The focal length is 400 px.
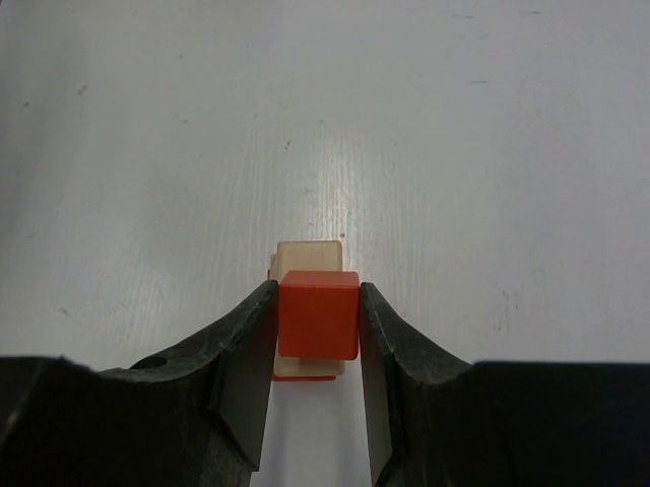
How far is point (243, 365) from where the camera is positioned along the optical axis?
91 mm

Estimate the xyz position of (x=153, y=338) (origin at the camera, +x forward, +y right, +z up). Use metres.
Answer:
(0.239, -0.109, -0.059)

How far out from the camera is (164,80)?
11.66 inches

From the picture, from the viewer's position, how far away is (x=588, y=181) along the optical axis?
278mm

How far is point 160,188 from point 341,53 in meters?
0.169

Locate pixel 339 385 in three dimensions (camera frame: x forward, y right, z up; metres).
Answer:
(0.233, 0.003, -0.085)

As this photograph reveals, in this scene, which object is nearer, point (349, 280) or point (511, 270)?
point (349, 280)

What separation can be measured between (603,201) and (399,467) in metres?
0.276

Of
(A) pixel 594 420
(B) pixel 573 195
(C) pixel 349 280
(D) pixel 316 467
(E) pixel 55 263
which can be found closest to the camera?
(A) pixel 594 420

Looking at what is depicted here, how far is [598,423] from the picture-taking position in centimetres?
3.0

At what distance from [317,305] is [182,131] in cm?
20.1

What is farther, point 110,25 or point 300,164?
point 110,25

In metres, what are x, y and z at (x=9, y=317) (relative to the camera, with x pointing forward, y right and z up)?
(0.241, -0.198, -0.047)

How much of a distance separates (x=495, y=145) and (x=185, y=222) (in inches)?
8.74

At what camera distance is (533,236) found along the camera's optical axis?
0.264m

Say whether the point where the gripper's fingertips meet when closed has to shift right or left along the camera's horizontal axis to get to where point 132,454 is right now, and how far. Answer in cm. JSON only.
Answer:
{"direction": "left", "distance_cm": 1.9}

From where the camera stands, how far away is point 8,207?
0.862ft

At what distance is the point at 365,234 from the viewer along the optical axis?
262mm

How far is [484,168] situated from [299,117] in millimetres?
137

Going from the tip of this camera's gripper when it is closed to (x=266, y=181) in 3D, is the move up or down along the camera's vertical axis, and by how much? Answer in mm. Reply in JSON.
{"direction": "up", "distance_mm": 60}

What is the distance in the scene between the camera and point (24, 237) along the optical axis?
257 millimetres

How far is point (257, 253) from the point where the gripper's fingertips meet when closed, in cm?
11.7

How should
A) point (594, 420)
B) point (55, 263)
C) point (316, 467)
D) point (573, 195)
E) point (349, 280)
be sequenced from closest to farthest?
point (594, 420) < point (349, 280) < point (316, 467) < point (55, 263) < point (573, 195)

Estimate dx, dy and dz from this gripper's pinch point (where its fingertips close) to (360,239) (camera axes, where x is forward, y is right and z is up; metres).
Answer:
(0.112, 0.023, 0.020)

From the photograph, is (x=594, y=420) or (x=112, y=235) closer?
(x=594, y=420)

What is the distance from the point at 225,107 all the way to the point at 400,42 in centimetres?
14.5

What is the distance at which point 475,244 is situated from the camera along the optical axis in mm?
262
